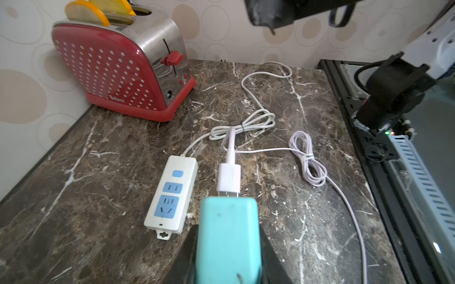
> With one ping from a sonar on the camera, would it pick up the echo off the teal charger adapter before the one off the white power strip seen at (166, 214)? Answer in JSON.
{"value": "yes"}
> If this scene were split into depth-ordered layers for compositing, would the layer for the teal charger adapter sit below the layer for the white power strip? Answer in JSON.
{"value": "no"}
